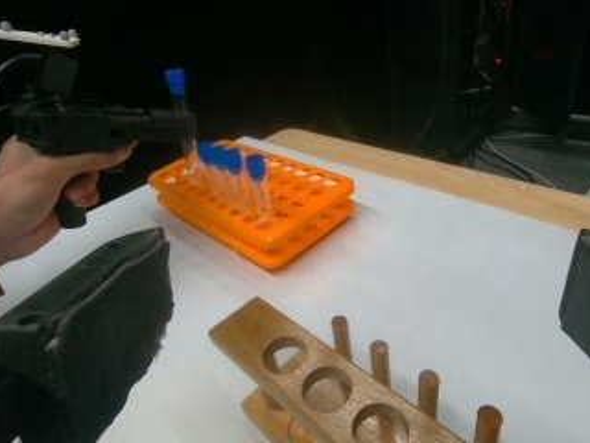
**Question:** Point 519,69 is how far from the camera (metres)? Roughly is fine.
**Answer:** 1.8

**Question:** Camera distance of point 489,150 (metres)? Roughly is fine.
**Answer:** 1.8

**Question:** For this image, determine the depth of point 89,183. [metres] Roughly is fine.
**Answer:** 0.4

